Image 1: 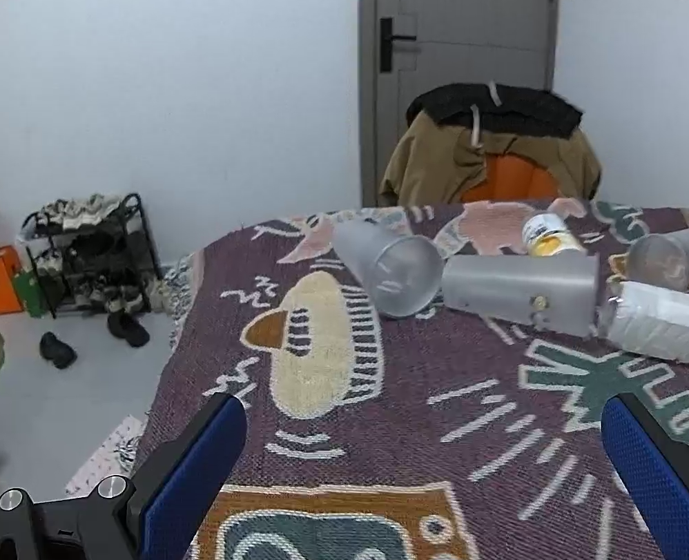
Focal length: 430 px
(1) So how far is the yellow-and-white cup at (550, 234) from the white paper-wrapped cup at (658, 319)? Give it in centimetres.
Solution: 17.4 centimeters.
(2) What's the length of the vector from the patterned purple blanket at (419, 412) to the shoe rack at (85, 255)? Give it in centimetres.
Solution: 185.0 centimeters.
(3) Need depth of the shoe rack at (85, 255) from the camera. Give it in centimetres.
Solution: 167.5 centimeters.
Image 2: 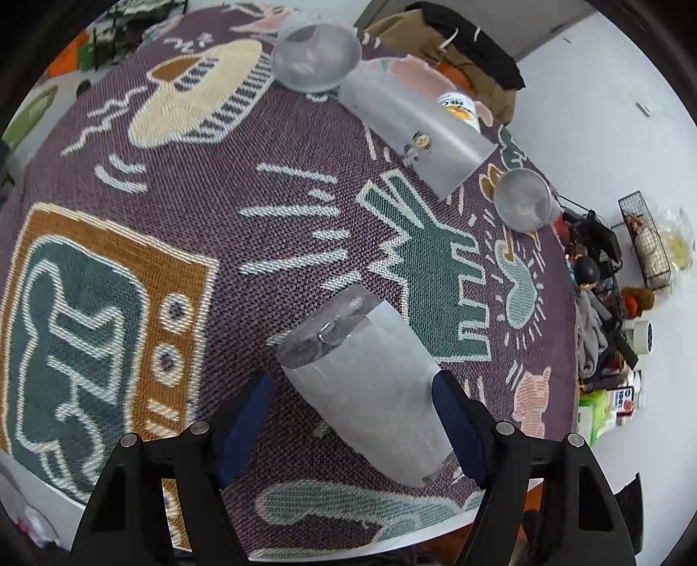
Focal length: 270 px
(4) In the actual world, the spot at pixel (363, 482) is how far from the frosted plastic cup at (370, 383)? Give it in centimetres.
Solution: 10.4 centimeters.
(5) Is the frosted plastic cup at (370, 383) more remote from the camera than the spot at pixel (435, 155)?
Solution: No.
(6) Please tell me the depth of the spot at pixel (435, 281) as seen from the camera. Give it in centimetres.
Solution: 22.3 centimeters.
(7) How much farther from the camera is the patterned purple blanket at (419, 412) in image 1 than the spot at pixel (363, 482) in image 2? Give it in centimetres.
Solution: 16.6 centimeters.
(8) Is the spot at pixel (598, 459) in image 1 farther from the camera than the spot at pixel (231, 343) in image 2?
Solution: Yes.
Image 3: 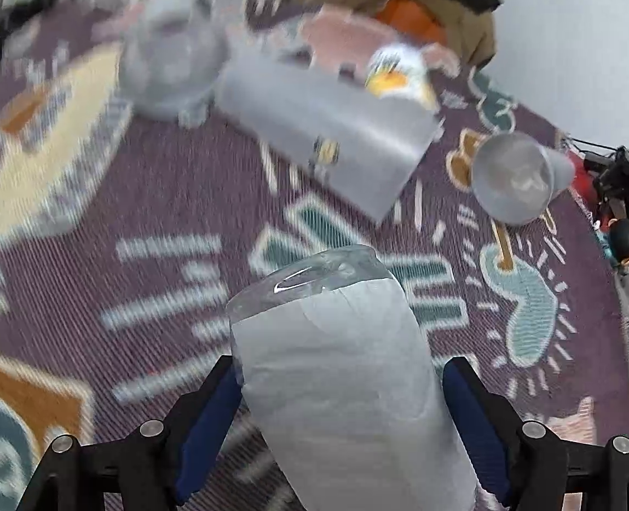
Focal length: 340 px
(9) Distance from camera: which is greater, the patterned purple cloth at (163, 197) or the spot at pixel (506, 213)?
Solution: The spot at pixel (506, 213).
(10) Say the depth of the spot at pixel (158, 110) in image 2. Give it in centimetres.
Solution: 13.7 centimeters.
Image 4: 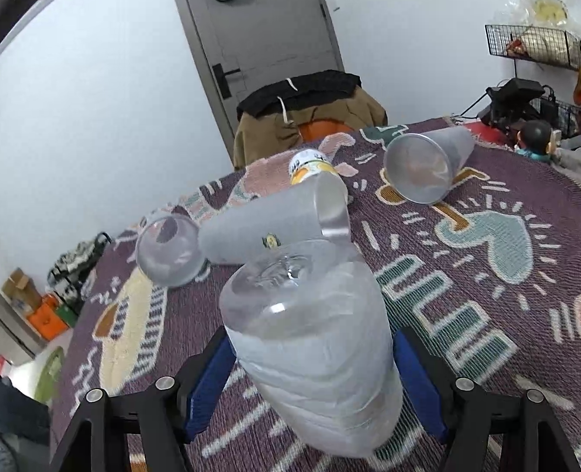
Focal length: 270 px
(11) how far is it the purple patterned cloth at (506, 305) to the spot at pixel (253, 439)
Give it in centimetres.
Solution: 21.2 centimeters.
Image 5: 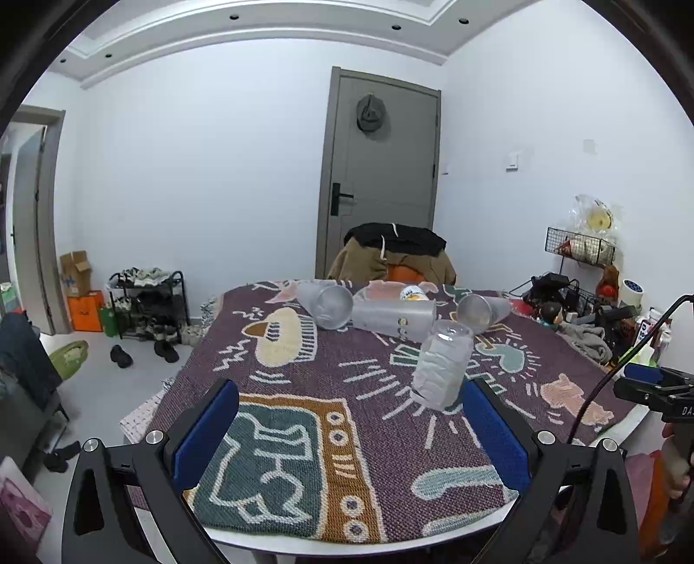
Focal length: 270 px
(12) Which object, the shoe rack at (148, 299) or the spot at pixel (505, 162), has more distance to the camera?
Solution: The shoe rack at (148, 299).
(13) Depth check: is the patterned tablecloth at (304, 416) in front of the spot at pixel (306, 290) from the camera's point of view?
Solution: Yes.
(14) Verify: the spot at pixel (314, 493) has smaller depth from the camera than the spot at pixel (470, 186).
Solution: Yes.
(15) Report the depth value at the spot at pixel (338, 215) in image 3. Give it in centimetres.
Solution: 23.6 centimeters.
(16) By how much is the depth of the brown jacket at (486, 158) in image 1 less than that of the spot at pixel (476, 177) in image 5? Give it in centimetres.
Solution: 27.0 centimeters.
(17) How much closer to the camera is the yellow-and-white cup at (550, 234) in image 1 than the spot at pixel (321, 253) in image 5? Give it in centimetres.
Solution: 144.9 centimeters.
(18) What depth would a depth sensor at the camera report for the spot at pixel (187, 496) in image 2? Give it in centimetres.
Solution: 4.5 centimeters.
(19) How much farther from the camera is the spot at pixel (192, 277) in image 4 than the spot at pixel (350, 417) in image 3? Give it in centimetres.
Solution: 22.3 centimeters.
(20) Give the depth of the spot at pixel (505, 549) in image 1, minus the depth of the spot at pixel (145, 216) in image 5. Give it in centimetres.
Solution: -129.0 centimeters.
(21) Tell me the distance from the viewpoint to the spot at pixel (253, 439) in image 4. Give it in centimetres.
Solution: 13.6 centimeters.
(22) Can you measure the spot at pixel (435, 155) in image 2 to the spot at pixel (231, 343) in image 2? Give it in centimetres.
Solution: 21.3 centimeters.
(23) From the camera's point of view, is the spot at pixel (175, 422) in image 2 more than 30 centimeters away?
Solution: No.
